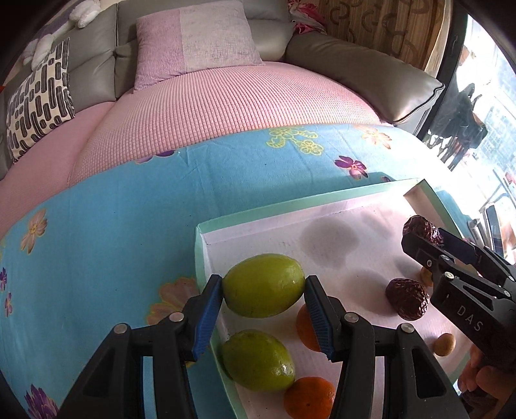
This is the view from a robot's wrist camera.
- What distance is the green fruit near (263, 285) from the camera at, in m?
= 0.101
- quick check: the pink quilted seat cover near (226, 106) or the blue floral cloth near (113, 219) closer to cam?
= blue floral cloth
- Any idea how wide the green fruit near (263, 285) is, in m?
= 0.047
